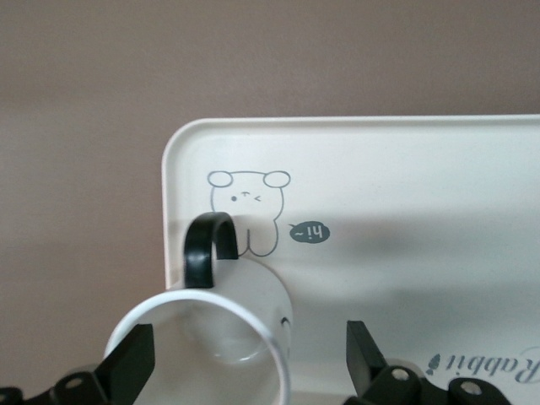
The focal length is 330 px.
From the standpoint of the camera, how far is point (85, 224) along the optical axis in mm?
254

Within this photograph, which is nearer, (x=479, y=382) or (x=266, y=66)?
(x=479, y=382)

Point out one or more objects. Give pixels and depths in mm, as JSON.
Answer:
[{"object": "bear drawing", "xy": [249, 207], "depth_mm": 238}, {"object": "cup", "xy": [221, 344], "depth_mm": 245}]

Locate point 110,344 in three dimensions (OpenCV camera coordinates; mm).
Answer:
(-82, 70, 164)

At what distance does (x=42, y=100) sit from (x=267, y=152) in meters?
0.178

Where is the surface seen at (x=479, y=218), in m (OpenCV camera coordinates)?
(0.142, 0.008, 0.223)

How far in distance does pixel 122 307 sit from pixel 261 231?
0.128 meters

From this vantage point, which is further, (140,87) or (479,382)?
(140,87)

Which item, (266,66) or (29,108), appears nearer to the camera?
(266,66)

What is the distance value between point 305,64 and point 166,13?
0.348ft

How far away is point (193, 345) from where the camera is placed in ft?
0.776

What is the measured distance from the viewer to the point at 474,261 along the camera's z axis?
8.91 inches

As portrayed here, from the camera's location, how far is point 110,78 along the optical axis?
24.1 cm

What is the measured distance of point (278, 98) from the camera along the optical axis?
22.9 centimetres

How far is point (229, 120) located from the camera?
22.4 cm

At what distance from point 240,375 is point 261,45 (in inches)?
9.19

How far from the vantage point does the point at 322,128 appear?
22.7 cm

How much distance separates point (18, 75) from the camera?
0.813ft
